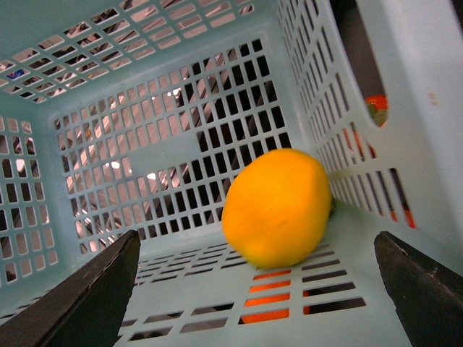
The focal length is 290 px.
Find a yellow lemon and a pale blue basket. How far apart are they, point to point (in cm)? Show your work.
Yellow lemon: at (278, 206), depth: about 17.9 cm
Pale blue basket: at (174, 130), depth: about 32.3 cm
Gap across the image: about 11.7 cm
Depth gap = 32.3 - 17.9 = 14.4 cm
Total distance = sqrt(gap across the image^2 + depth gap^2) = sqrt(11.7^2 + 14.4^2) = 18.6 cm
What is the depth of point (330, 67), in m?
0.166
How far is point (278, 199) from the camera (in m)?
0.180
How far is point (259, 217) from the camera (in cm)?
18.4
